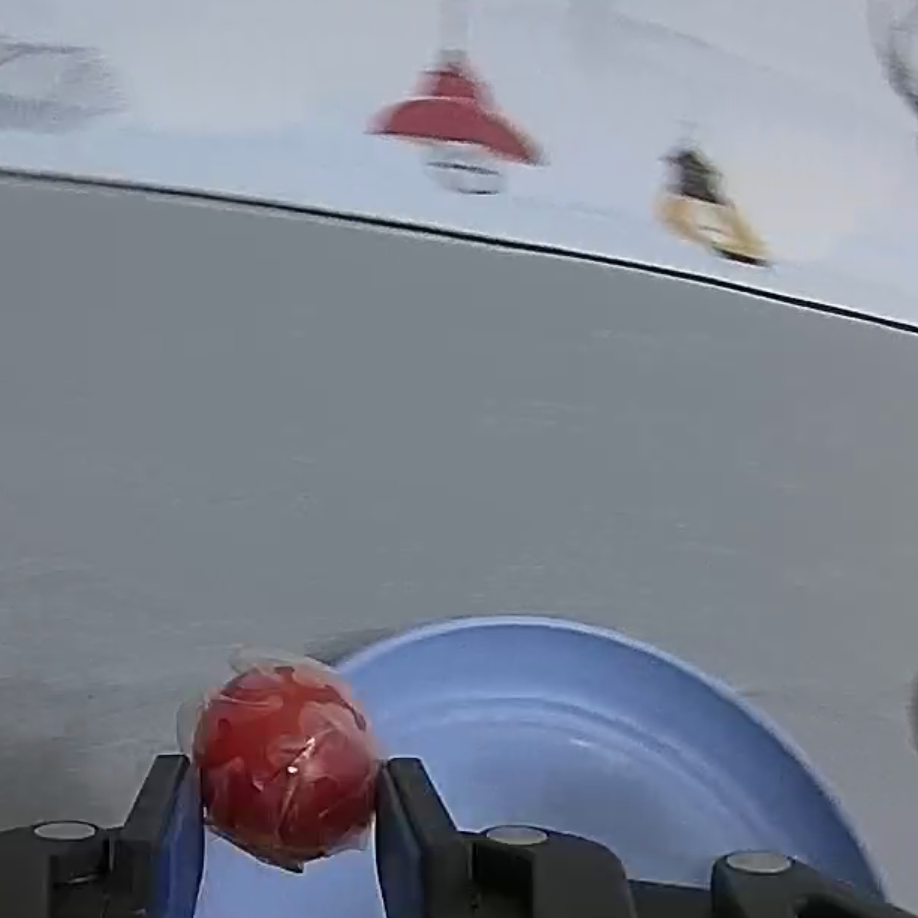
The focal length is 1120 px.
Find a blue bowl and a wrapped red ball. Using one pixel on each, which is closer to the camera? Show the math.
Blue bowl: pixel (569, 697), depth ≈ 29.9 cm
Wrapped red ball: pixel (285, 761), depth ≈ 14.5 cm
Depths: 14.5 < 29.9
Closer: wrapped red ball
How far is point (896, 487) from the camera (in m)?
0.44
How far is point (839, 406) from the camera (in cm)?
46.4
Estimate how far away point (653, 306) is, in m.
0.46
